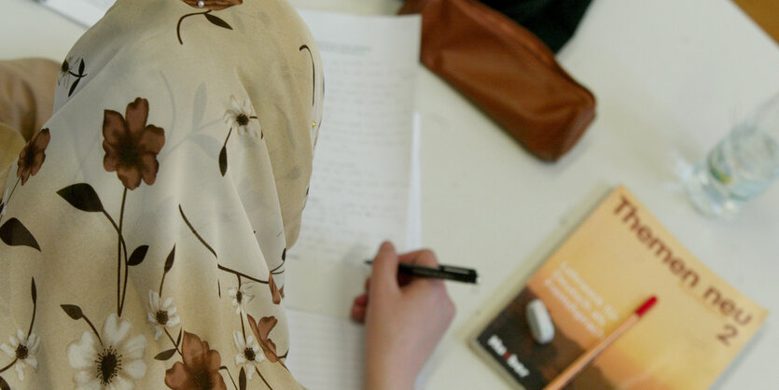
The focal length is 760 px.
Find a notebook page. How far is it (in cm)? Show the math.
Pixel: (362, 136)
Opposite edges: (349, 261), (373, 17)
Size in pixels = √((373 − 349)² + (261 − 17)²) = 245 px
True size ≈ 25.6 cm
Depth = focal length × true size ÷ size in pixels = 760 × 25.6 ÷ 245 = 79.4 cm
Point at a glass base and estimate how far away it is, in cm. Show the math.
Pixel: (710, 195)
Opposite edges: (690, 175), (732, 217)
Size in pixels = √((732 − 690)² + (217 − 175)²) = 59 px
True size ≈ 6.2 cm
Depth = focal length × true size ÷ size in pixels = 760 × 6.2 ÷ 59 = 79.9 cm
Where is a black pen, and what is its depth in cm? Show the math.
Pixel: (438, 271)
Opposite edges: (365, 262), (478, 276)
Size in pixels = √((478 − 365)² + (276 − 262)²) = 114 px
True size ≈ 10.5 cm
Depth = focal length × true size ÷ size in pixels = 760 × 10.5 ÷ 114 = 70.0 cm
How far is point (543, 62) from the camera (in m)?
0.784
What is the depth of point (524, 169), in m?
0.796
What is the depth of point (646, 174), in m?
0.804
